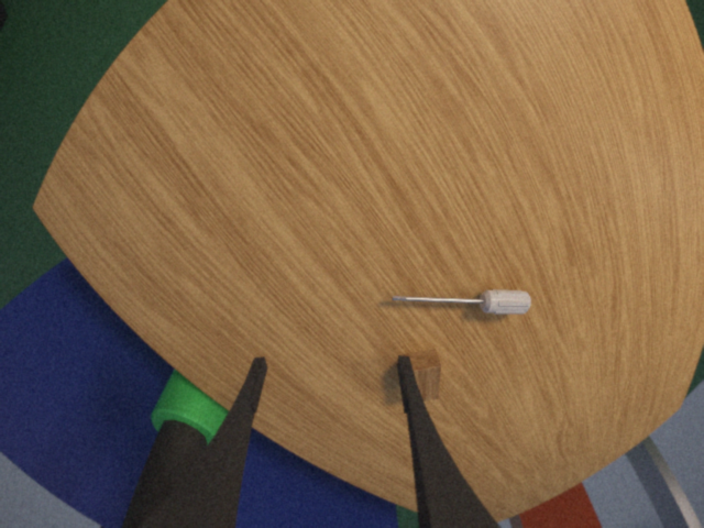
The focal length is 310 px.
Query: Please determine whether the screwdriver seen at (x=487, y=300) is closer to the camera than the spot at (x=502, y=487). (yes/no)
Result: yes
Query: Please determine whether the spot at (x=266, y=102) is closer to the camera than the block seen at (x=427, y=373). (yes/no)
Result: yes
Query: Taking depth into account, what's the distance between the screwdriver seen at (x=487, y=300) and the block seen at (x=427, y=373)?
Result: Somewhere around 7.7 cm.
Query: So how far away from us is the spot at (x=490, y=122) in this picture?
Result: Looks like 17.9 cm.
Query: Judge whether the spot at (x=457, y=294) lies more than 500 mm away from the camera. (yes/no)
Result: no
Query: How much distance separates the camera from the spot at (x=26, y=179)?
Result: Its depth is about 89.5 cm.
